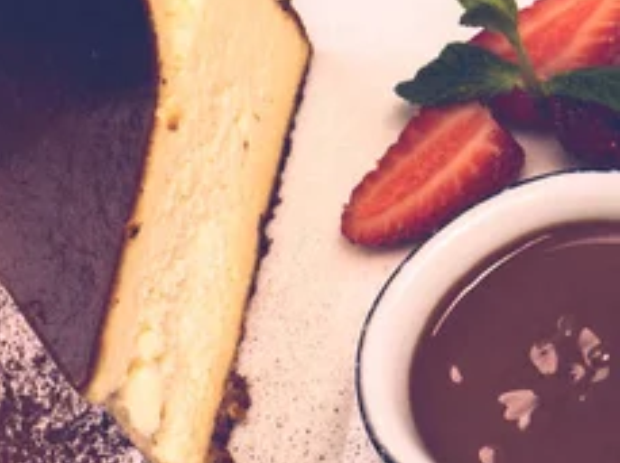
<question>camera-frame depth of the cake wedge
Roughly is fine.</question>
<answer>0.44 m</answer>
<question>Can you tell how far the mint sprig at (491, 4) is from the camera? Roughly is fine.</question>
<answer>0.43 m</answer>
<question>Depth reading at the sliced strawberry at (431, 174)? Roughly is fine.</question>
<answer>0.44 m</answer>
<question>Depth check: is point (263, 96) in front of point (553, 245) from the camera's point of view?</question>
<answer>nope</answer>
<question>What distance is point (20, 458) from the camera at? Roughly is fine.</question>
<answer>0.45 m</answer>
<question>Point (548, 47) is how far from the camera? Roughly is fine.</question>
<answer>0.43 m</answer>
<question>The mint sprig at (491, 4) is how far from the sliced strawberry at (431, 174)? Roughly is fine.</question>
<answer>0.03 m</answer>
